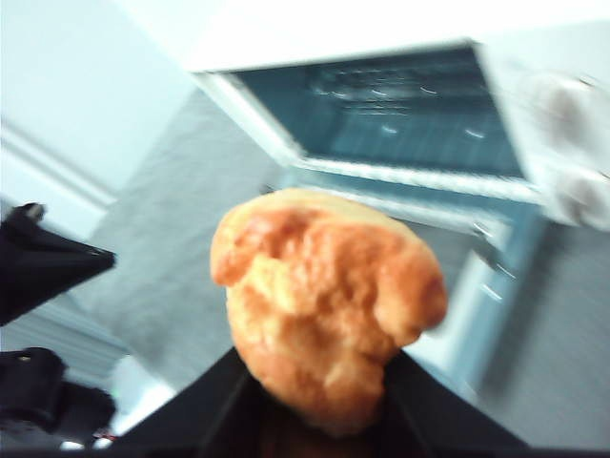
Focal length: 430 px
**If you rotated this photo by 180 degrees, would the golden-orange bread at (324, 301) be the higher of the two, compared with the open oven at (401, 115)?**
Yes.

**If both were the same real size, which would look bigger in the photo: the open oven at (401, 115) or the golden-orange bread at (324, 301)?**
The golden-orange bread.

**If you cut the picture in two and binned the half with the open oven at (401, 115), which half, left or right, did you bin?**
Right.

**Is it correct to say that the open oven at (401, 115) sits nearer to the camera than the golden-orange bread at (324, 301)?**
No.

